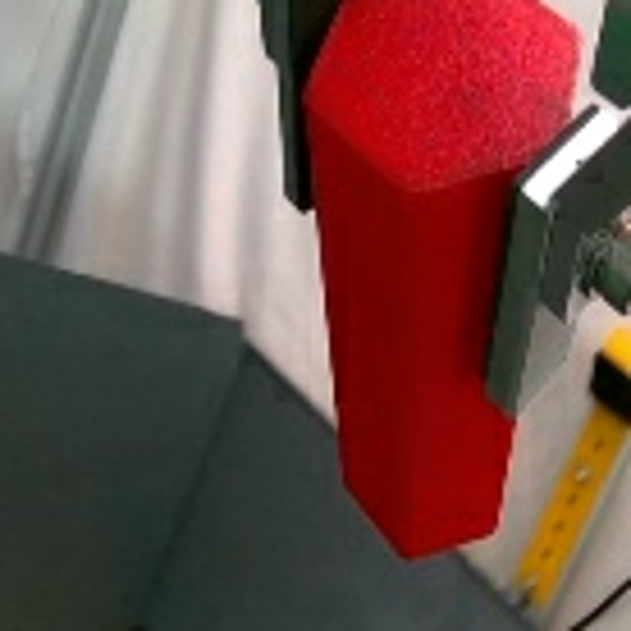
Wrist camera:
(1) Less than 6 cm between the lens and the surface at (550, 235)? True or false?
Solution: false
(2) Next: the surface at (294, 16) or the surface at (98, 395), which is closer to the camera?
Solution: surface at (294, 16)
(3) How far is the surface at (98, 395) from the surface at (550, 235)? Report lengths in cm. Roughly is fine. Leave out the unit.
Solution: 48
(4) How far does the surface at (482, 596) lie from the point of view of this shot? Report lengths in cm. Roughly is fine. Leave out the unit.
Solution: 52
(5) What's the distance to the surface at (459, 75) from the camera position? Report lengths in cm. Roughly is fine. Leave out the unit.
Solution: 14
